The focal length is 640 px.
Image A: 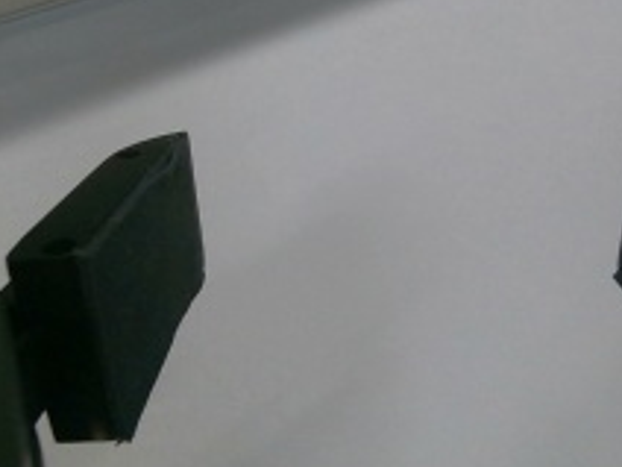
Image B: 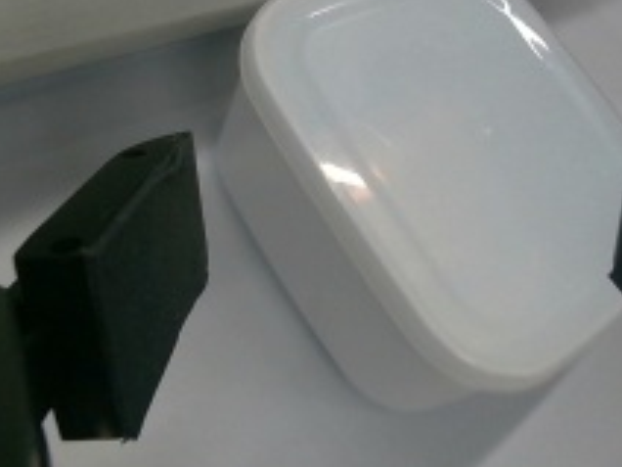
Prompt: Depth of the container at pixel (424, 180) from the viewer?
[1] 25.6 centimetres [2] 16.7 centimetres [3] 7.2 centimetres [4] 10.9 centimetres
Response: 2

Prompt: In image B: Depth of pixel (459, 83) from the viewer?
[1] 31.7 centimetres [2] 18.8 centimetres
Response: 2

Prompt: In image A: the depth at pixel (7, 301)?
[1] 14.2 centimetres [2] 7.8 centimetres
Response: 2

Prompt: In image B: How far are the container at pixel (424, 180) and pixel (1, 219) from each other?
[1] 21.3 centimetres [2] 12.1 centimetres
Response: 2

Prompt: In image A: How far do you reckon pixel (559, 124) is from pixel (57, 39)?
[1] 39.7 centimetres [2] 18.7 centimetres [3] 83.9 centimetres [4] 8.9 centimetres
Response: 2

